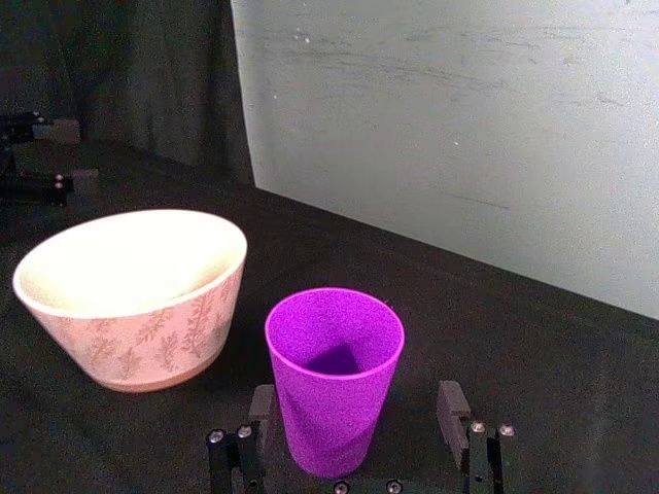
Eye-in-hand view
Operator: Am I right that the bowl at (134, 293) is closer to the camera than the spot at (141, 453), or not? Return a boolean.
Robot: False
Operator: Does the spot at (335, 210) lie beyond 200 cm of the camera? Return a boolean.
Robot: False
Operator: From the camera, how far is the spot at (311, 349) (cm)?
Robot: Roughly 22.7 cm
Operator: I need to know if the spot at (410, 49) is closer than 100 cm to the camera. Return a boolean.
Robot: True
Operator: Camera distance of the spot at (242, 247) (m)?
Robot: Roughly 0.274 m
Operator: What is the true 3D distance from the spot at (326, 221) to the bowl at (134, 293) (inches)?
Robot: Roughly 9.2 in
